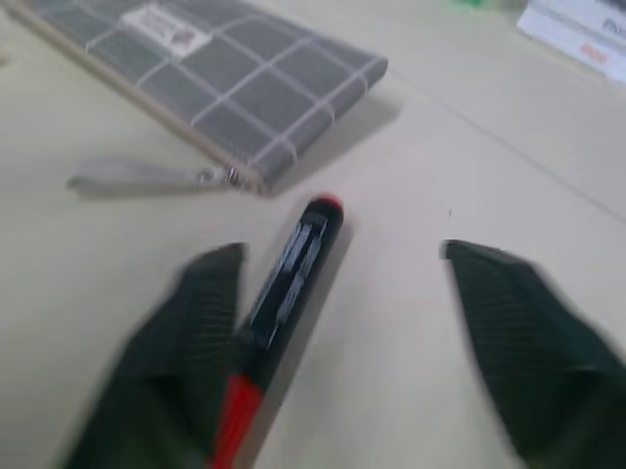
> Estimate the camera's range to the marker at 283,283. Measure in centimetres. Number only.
14.9
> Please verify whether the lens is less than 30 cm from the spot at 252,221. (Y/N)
Y.
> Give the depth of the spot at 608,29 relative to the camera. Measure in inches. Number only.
14.8
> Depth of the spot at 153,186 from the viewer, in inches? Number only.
6.9
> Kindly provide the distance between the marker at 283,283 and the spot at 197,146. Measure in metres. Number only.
0.092
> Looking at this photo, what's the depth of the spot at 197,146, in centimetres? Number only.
19.5
